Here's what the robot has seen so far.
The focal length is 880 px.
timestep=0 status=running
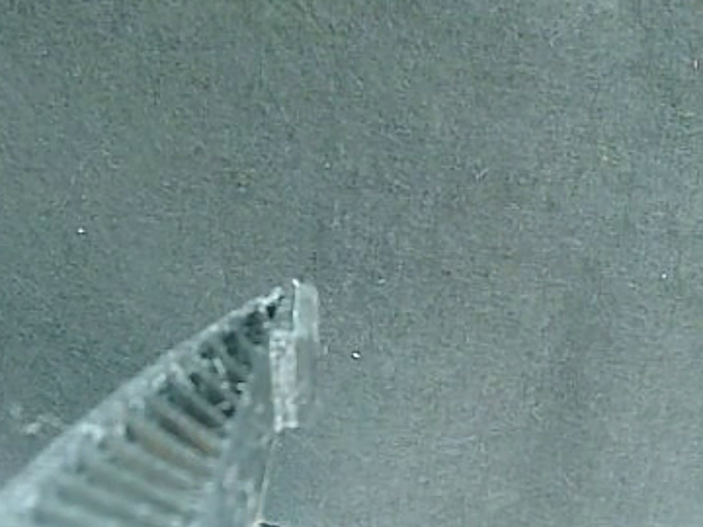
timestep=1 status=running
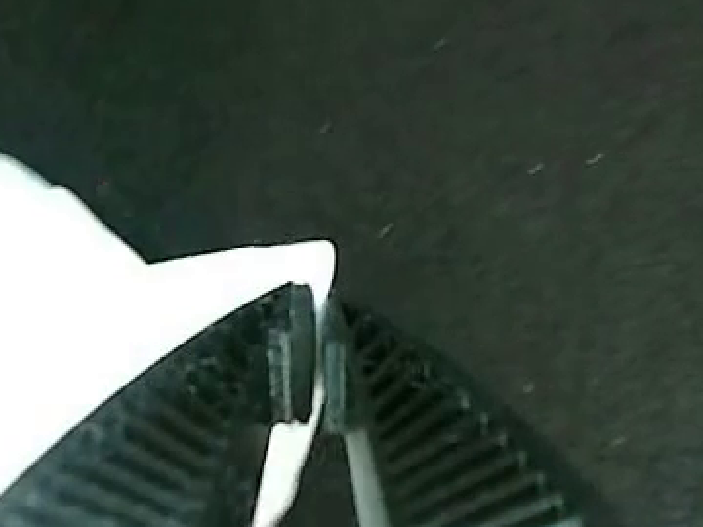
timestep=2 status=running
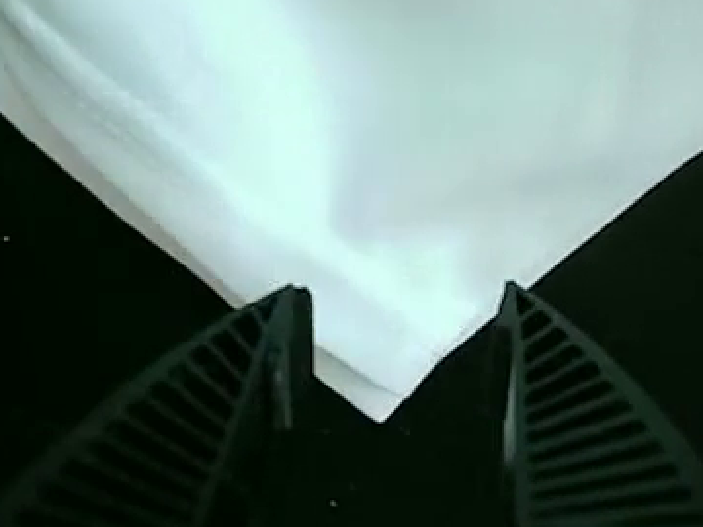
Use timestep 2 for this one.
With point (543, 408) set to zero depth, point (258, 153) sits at 49mm.
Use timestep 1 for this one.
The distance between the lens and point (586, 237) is 155mm.
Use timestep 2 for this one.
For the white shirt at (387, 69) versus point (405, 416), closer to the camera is the white shirt at (387, 69).
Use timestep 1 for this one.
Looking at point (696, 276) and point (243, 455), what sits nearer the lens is point (243, 455).
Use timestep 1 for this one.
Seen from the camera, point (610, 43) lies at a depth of 144mm.
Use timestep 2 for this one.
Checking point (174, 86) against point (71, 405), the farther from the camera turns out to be point (71, 405).
